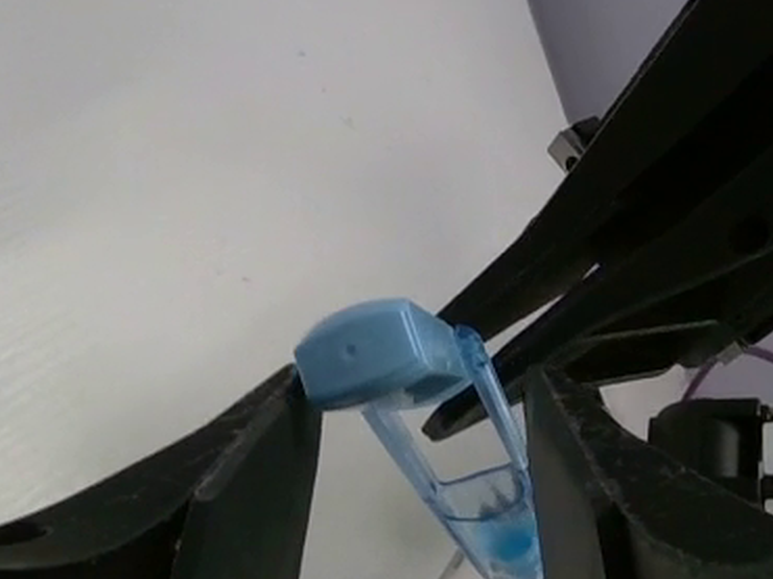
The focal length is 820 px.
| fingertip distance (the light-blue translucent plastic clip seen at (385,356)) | 2.6 centimeters |
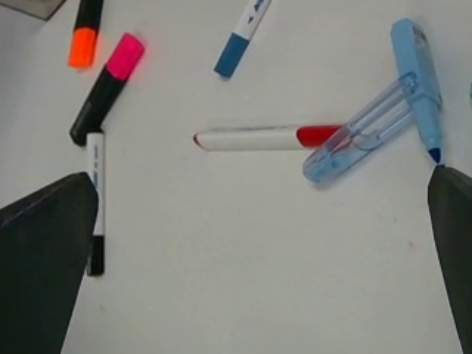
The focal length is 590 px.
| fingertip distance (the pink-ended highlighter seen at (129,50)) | 35.0 centimeters |
